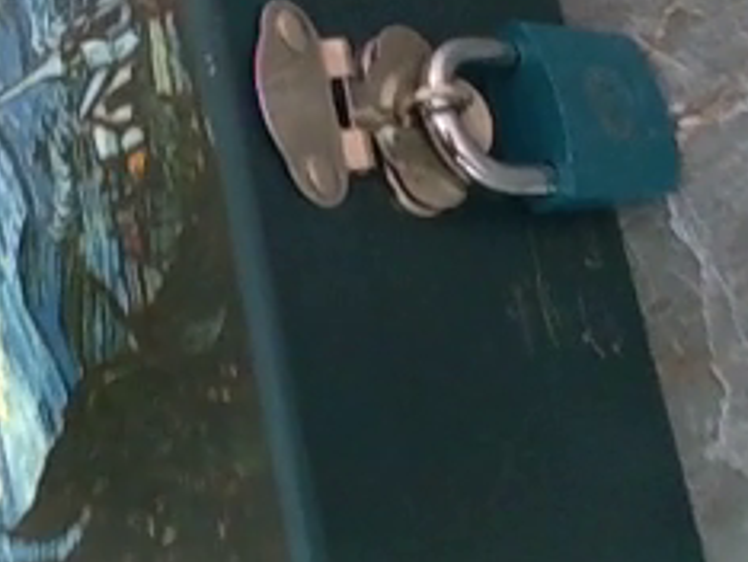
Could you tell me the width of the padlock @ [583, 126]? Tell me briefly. Around 0.024 m, I'd say.
